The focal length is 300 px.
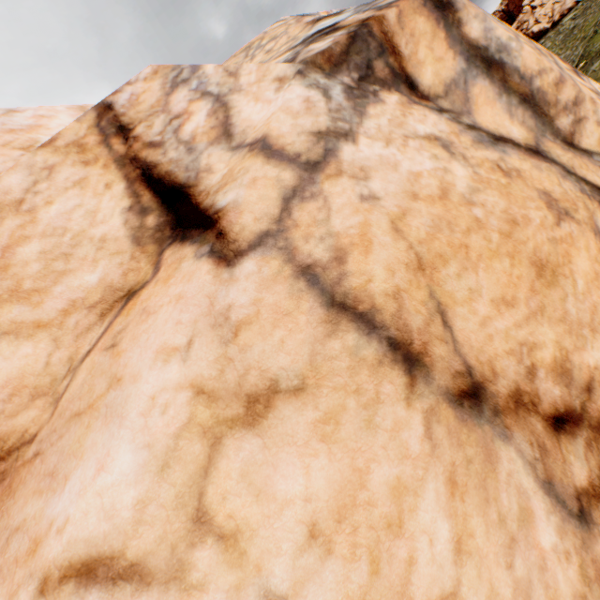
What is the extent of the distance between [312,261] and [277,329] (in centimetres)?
67

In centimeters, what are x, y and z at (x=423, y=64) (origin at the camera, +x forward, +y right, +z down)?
(420, 173, -330)

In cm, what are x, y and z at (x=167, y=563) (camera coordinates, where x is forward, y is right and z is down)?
(157, -70, 138)

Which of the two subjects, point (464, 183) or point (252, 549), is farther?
point (464, 183)

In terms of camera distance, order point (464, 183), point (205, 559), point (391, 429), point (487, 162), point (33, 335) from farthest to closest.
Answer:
point (487, 162) → point (464, 183) → point (33, 335) → point (391, 429) → point (205, 559)

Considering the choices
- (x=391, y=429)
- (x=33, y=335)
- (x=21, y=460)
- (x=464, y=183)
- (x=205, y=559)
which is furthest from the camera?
(x=464, y=183)

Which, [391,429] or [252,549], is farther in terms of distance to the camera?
[391,429]

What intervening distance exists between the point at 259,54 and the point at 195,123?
364 cm

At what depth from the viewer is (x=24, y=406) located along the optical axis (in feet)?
8.40

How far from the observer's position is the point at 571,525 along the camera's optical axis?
2244mm

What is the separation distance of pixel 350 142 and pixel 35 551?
159 inches

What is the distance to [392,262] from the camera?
258cm

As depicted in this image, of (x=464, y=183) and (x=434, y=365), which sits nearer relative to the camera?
(x=434, y=365)

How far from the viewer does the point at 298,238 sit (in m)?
2.58

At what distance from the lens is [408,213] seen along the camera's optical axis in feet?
9.57

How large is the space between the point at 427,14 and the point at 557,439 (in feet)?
18.5

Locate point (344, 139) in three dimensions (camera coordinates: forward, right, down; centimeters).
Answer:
(326, 48, -174)

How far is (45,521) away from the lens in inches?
69.4

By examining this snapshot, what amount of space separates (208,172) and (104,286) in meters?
1.61

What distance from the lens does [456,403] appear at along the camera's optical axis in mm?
2256

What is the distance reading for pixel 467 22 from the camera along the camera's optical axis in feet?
14.7

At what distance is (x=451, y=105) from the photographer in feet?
13.8

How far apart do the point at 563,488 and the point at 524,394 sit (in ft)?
2.37
